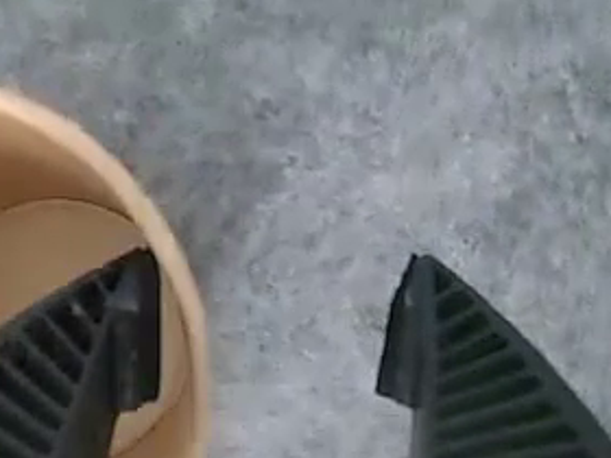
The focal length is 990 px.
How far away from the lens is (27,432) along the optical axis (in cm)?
9.9

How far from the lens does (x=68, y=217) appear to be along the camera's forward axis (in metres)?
0.199

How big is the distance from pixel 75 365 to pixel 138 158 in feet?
0.300

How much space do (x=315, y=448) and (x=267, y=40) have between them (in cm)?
8.1

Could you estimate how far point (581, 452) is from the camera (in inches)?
3.97

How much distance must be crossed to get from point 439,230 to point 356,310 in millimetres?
23

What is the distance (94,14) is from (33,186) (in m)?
0.037

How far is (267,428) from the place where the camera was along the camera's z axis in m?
0.205

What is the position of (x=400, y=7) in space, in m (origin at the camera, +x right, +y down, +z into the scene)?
(0.018, -0.041, 0.185)

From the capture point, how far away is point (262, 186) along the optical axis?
19.5cm

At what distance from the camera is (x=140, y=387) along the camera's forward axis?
0.122m

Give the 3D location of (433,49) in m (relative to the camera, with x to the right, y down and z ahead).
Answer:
(0.024, -0.034, 0.185)

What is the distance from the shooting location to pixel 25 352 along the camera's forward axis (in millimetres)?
108

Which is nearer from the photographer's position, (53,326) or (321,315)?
(53,326)

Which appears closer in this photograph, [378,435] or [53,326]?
[53,326]

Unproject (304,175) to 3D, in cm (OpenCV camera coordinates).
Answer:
(0.0, -1.0, 19.3)

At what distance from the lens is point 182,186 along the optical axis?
7.75 inches

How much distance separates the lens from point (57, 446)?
9.7 centimetres

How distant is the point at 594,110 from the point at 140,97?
0.085m

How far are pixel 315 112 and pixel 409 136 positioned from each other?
18 mm
